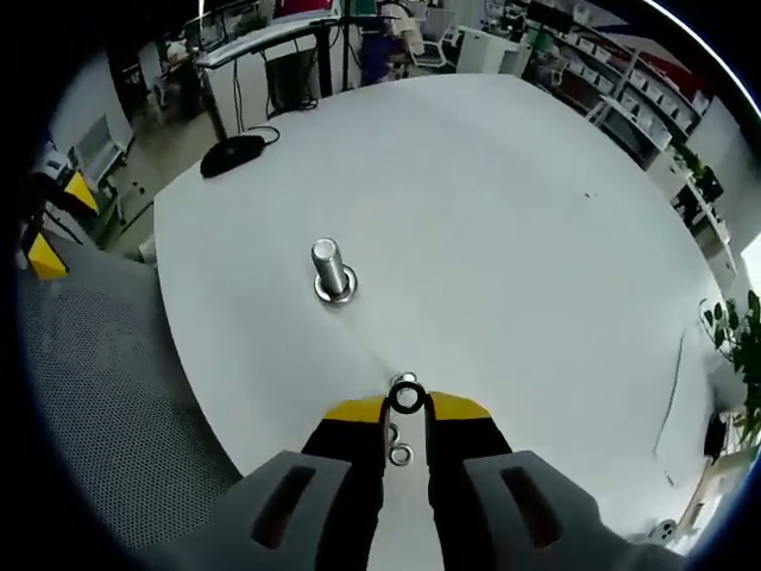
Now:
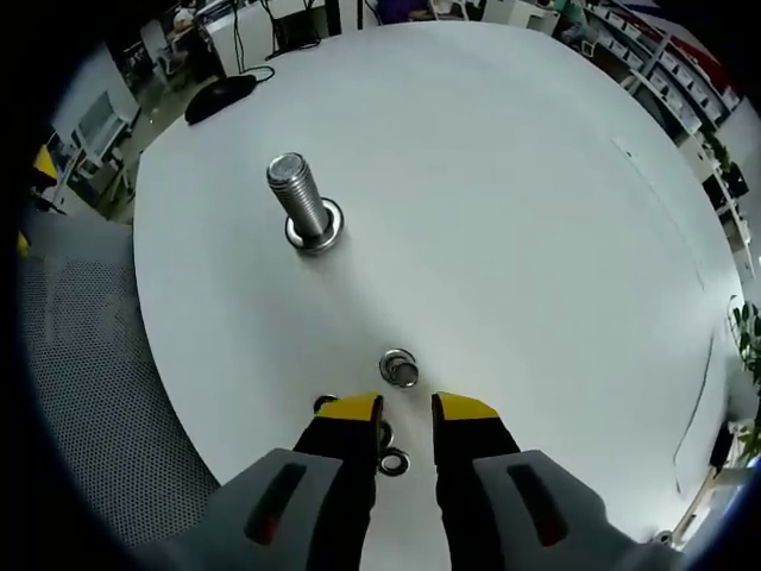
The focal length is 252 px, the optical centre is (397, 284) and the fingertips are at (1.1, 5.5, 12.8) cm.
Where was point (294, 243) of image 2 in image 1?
[322, 298]
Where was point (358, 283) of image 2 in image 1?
[371, 329]
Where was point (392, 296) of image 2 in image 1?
[396, 337]
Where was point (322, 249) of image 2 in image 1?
[342, 303]
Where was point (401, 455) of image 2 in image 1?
[407, 449]
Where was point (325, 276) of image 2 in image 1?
[344, 324]
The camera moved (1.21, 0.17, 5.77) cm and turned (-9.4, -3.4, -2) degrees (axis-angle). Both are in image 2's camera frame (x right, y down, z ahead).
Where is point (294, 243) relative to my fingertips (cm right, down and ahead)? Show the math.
Match in image 1: (322, 298)
Lens distortion: too large to triangulate
Depth by eye ≈ 13.6 cm
Right of the camera ≈ -6.0 cm
Down from the camera ≈ -2.4 cm
Offset = (right, down, depth) - fingertips = (-6.0, -2.4, 13.6) - (1.1, 5.5, 12.8) = (-7.1, -7.9, 0.8) cm
Would the fingertips close on that exact spot? no
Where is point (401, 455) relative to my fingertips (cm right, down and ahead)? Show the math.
Match in image 1: (407, 449)
Lens distortion: too large to triangulate
Depth by eye ≈ 11.8 cm
Right of the camera ≈ 0.2 cm
Down from the camera ≈ 9.7 cm
Offset = (right, down, depth) - fingertips = (0.2, 9.7, 11.8) - (1.1, 5.5, 12.8) = (-0.9, 4.2, -1.0) cm
Would the fingertips close on that exact spot? no
